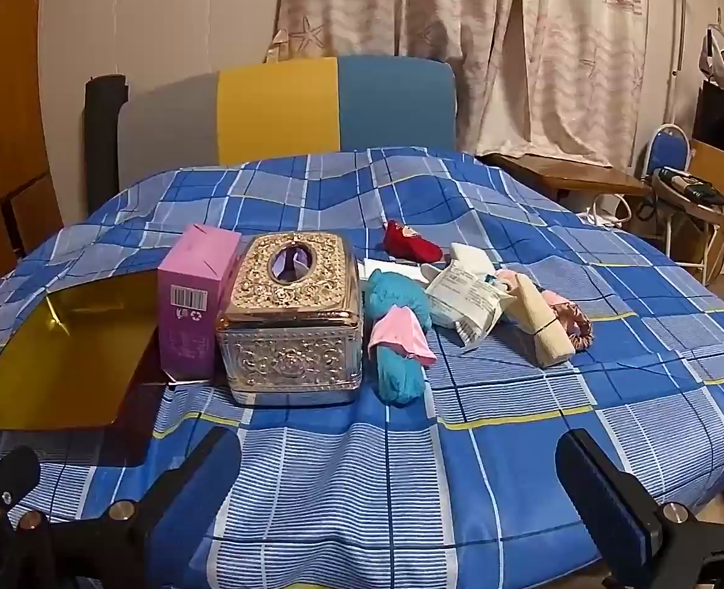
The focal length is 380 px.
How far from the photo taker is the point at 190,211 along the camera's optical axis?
0.770 meters

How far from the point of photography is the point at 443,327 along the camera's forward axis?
1.439 feet

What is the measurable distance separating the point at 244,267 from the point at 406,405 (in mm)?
195

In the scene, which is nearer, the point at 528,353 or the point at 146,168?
the point at 528,353

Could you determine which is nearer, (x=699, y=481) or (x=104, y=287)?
(x=699, y=481)

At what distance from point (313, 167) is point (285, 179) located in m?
0.109

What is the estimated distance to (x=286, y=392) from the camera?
321 mm

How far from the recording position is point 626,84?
3.630ft

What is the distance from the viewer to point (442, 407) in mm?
325

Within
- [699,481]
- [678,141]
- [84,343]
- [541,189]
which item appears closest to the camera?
[699,481]

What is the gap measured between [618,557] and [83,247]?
1021 millimetres

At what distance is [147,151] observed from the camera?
3.411 feet

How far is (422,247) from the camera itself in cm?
57.3

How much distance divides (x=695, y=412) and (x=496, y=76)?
1325mm

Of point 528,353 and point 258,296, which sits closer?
point 258,296

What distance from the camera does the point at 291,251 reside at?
377 mm

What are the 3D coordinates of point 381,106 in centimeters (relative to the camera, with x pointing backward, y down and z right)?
(-108.8, -59.1, 5.1)

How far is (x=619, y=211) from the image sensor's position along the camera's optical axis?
114.2 cm

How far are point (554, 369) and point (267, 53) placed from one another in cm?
135.1

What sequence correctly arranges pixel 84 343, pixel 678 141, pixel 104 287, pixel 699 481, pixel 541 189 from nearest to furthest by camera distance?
1. pixel 699 481
2. pixel 84 343
3. pixel 104 287
4. pixel 541 189
5. pixel 678 141

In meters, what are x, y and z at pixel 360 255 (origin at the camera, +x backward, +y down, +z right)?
(-0.599, -0.062, -0.003)

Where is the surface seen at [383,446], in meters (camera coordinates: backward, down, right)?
(-0.292, 0.124, 0.016)

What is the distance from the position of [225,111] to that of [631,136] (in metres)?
1.587
